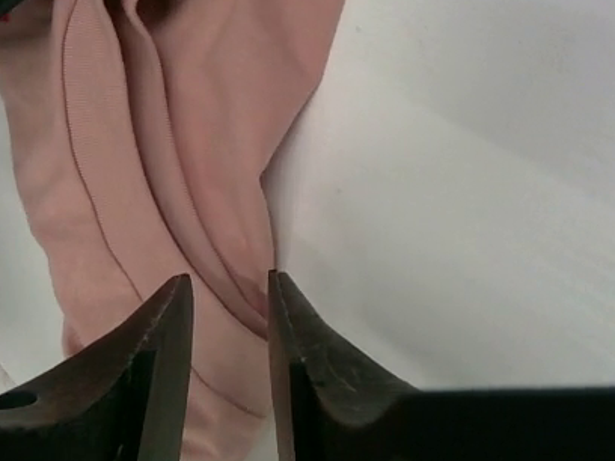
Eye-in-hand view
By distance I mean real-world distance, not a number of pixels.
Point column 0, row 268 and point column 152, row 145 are 15.0 cm apart.
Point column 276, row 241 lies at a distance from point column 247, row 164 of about 3.0 cm.
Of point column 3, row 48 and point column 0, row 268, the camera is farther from point column 0, row 268.
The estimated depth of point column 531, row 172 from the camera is 17.8 cm.
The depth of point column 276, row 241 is 21.8 cm.
